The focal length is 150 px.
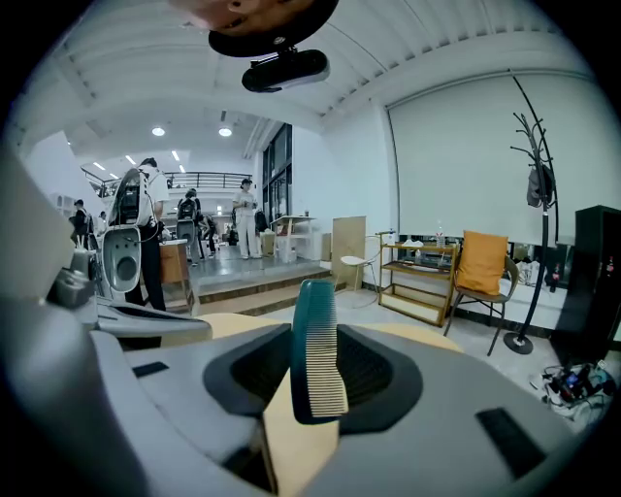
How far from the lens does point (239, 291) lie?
1505mm

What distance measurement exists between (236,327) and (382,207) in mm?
1811

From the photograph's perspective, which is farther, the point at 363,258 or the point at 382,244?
the point at 363,258

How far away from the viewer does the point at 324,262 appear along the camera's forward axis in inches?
96.59

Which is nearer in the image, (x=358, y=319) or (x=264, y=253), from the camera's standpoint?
(x=358, y=319)

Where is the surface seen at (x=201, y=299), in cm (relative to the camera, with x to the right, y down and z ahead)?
(-117.1, 48.7, 128.1)

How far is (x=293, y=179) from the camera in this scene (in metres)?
3.308

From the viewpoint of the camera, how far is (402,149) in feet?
4.775

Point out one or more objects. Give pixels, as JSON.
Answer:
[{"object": "comb", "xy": [316, 355]}]

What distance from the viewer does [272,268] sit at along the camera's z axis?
6.784 feet

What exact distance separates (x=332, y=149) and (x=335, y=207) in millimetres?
1017

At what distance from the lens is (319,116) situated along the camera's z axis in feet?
6.875

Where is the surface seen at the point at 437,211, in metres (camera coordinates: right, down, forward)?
(1.327, -0.449, 1.267)

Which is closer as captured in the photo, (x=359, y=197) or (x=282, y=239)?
(x=359, y=197)

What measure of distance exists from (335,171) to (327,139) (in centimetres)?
71.3

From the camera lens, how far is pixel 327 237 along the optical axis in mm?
2453

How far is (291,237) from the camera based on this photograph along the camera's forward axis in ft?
7.446

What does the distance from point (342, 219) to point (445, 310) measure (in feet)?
5.596
